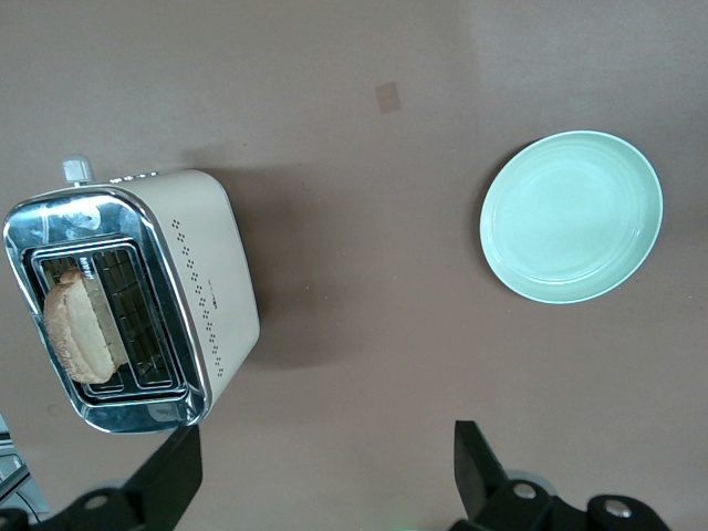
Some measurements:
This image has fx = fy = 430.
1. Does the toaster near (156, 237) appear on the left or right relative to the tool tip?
left
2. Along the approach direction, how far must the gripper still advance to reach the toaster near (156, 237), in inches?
8.3
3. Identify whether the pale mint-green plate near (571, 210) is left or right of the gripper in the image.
right
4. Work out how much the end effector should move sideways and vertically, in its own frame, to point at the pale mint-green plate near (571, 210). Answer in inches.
right by 10.2; up by 4.0
